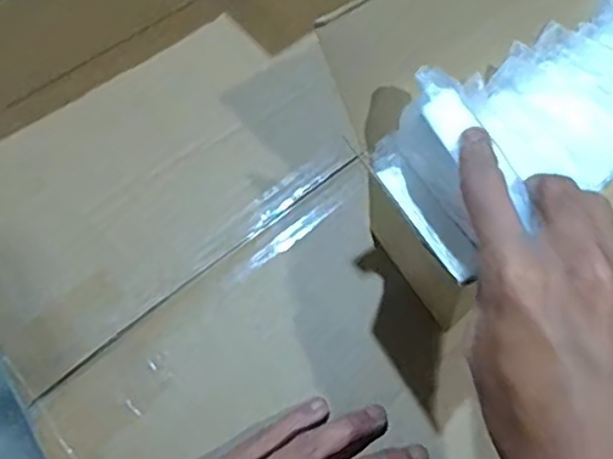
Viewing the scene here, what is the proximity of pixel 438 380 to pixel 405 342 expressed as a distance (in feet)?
0.098

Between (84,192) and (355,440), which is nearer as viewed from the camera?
(355,440)

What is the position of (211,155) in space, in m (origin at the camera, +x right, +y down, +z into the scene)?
(-0.070, -0.057, 0.508)

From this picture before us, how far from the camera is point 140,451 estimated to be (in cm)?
43.5

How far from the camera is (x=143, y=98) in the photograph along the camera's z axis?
0.528 meters

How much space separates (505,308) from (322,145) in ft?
0.902

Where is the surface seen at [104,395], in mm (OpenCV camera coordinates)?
(-123, 99, 447)

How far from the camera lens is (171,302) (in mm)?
467

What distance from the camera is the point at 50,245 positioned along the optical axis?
486 millimetres

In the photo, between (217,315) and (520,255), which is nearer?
(520,255)

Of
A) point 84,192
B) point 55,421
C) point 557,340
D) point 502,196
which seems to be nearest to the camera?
point 557,340

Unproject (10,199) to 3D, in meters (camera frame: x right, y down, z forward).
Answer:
(-0.212, -0.024, 0.506)

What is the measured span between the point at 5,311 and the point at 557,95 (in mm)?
377

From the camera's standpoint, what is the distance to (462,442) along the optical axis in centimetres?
41.5

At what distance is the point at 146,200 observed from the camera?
0.496 metres

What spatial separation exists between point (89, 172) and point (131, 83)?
8.1cm

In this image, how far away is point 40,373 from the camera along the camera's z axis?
449mm

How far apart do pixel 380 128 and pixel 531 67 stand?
0.102 metres

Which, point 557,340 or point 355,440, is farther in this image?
point 355,440

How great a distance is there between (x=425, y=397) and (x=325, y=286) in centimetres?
9.4

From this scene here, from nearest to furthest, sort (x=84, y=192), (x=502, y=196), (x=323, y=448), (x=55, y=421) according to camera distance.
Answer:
(x=502, y=196) → (x=323, y=448) → (x=55, y=421) → (x=84, y=192)

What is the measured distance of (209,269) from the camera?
1.556ft

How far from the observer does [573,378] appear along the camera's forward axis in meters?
0.241
